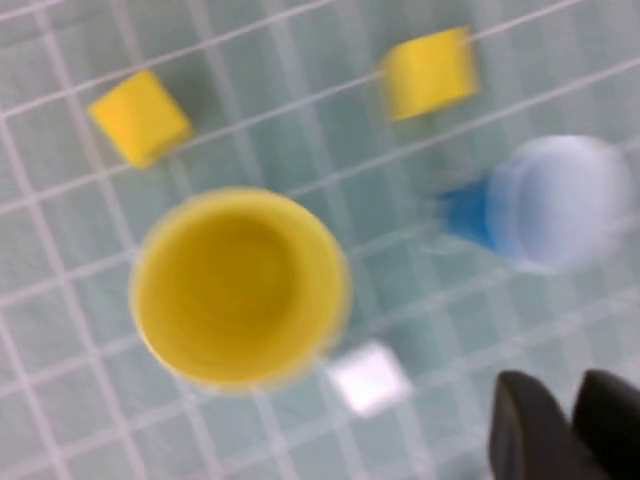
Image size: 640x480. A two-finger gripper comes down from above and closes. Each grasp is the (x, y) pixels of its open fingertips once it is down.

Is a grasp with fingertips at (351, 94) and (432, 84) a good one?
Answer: No

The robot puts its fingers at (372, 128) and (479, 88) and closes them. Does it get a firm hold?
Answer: Yes

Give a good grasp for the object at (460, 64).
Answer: [[353, 89], [480, 65]]

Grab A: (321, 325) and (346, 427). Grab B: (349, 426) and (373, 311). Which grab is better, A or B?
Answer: B

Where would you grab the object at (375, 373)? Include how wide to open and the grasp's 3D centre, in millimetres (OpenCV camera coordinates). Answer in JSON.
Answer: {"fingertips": [[317, 391], [399, 347]], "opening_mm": 61, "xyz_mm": [30, 78, 394]}

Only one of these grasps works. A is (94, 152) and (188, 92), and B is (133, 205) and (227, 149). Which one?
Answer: A

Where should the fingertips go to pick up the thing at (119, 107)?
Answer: [[100, 155], [186, 94]]

